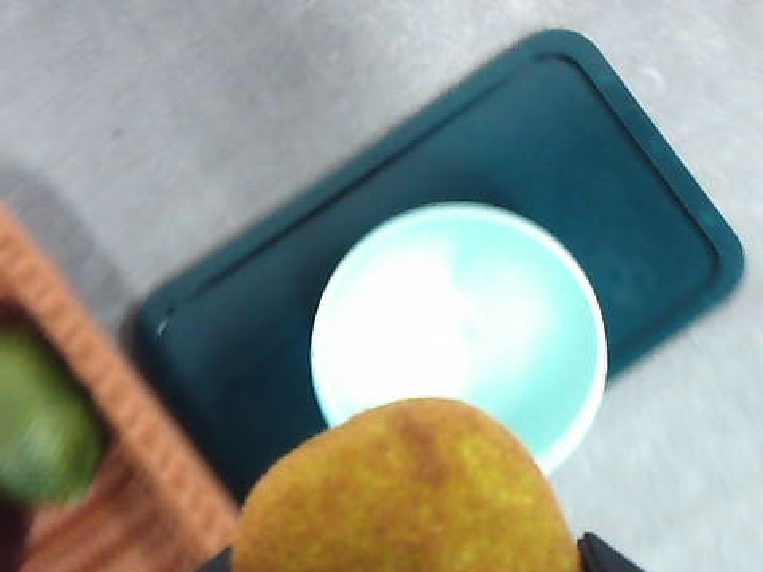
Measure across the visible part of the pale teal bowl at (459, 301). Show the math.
Real span ≈ 12.0 cm
Opposite edges: (323, 296), (606, 358)
Apparent span = √((606 − 323)² + (358 − 296)²) = 290 px
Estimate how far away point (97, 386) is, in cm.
28.8
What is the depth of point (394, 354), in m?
0.347
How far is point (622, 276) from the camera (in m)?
0.357
